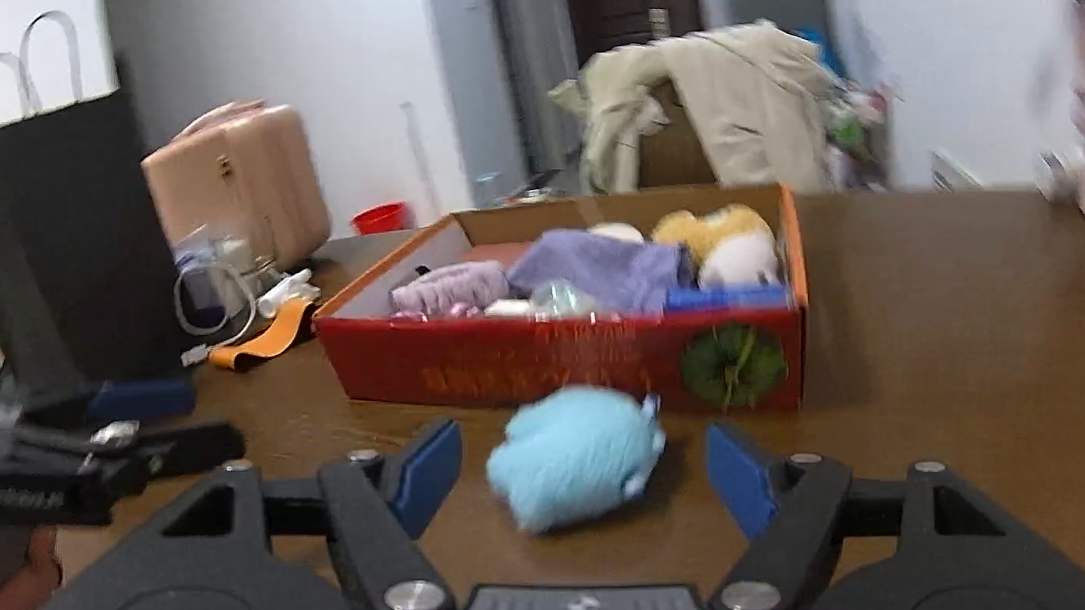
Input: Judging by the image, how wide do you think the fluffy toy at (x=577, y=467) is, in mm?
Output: Just about 93mm.
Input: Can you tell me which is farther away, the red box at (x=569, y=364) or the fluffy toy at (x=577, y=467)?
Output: That would be the red box.
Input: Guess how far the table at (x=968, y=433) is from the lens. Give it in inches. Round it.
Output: The camera is 10in from the table at (x=968, y=433).
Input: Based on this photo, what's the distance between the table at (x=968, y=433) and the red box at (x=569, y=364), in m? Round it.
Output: It's about 0.23m.
